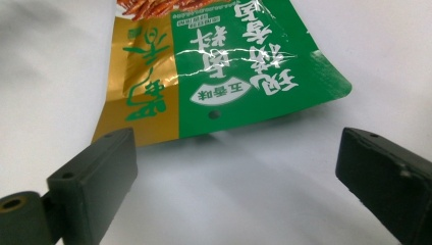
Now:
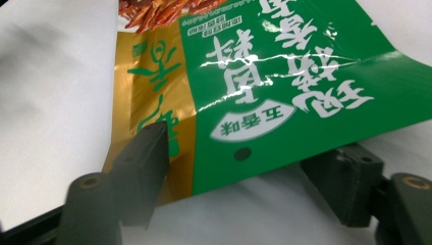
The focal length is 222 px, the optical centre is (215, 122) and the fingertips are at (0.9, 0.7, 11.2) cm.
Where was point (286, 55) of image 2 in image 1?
[249, 47]
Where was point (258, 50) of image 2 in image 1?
[229, 41]
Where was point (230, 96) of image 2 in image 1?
[205, 72]
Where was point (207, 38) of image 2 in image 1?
[192, 29]
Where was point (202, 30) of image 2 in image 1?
[188, 23]
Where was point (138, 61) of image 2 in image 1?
[132, 42]
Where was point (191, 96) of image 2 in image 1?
[175, 70]
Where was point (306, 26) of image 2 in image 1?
[264, 28]
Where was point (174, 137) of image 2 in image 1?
[161, 98]
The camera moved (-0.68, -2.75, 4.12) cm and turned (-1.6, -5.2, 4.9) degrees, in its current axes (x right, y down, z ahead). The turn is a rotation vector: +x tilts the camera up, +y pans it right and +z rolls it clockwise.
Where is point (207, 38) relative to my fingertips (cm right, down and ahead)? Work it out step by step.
Match in image 1: (192, 29)
Lens distortion: small
Without the rotation = (192, 29) rotated by (1.6, 5.2, -4.9) degrees = (204, 24)
Disparity in y = 24 − 38 = -14 px
Pixels from centre = 24 − 122 = -98 px
Depth = (focal length × move down − pixels from centre × move ahead) / disparity = (222 × (-2.75) − (-98) × 4.12) / (-14) = (-610.5 − (-403.76)) / (-14) = -206.74 / (-14) = 14.8 cm
Right of the camera = (x − centre x) × depth / focal length = (207 − 215) × 14.8 / 222 = -0.5 cm
Down from the camera = (y − centre y) × depth / focal length = (38 − 122) × 14.8 / 222 = -5.6 cm
From the fingertips = (right, down, depth) − fingertips = (-0.5, -5.6, 14.8) − (0.9, 0.7, 11.2) = (-1.4, -6.3, 3.6) cm
Between the fingers? no
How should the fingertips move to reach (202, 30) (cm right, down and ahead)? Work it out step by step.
Match in image 1: (188, 23)
Lens distortion: small
Without the rotation = (188, 23) rotated by (1.6, 5.2, -4.9) degrees = (199, 18)
Disparity in y = 18 − 30 = -12 px
Pixels from centre = 18 − 122 = -104 px
Depth = (focal length × move down − pixels from centre × move ahead) / disparity = (222 × (-2.75) − (-104) × 4.12) / (-12) = (-610.5 − (-428.48)) / (-12) = -182.02 / (-12) = 15.2 cm
Right of the camera = (x − centre x) × depth / focal length = (202 − 215) × 15.2 / 222 = -0.9 cm
Down from the camera = (y − centre y) × depth / focal length = (30 − 122) × 15.2 / 222 = -6.3 cm
From the fingertips = (right, down, depth) − fingertips = (-0.9, -6.3, 15.2) − (0.9, 0.7, 11.2) = (-1.8, -7.0, 4.0) cm
Between the fingers? no
